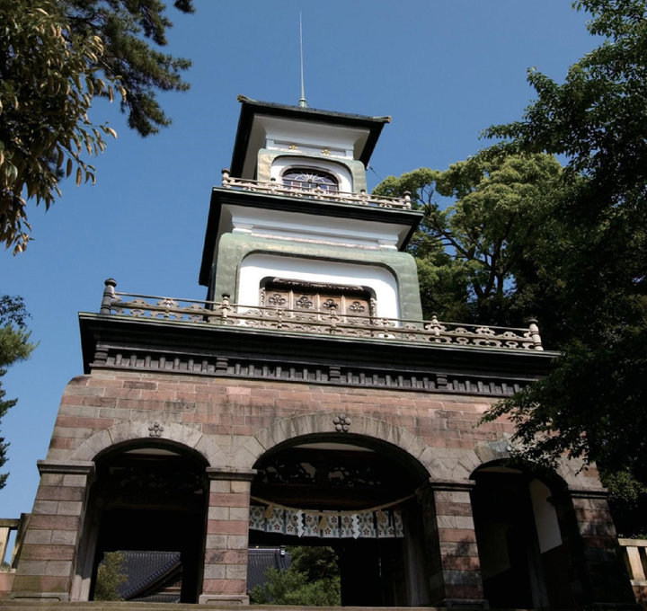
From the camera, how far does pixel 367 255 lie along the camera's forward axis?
19391 mm

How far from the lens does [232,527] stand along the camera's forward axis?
39.1 feet

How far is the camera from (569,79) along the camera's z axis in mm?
11789

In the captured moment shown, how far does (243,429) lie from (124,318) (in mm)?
3596

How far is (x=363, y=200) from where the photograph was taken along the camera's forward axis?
20781 mm

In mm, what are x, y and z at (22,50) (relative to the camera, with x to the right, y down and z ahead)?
(-3648, -3092, 7641)

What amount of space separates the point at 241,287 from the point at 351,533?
24.4 feet

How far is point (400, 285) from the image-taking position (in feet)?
61.8

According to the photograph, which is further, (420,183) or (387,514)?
(420,183)

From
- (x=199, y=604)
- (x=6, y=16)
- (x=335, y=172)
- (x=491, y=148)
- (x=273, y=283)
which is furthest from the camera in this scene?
(x=335, y=172)

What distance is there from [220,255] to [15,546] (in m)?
9.18

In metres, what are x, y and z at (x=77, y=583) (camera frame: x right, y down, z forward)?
(-4.98, 5.63, 12.75)

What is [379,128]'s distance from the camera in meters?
23.9

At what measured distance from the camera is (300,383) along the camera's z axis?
14.2 metres

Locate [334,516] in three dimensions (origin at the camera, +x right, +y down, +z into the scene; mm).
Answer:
(250, 4684, 13992)

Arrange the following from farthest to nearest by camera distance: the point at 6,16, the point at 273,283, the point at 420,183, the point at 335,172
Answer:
the point at 420,183
the point at 335,172
the point at 273,283
the point at 6,16

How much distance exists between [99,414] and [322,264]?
8.50 metres

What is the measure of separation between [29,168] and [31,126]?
0.53 meters

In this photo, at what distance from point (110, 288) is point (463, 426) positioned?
864cm

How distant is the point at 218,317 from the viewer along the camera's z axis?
583 inches

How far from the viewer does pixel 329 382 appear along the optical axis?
14328 mm

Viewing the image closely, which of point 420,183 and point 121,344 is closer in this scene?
point 121,344

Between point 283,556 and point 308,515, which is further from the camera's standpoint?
point 283,556
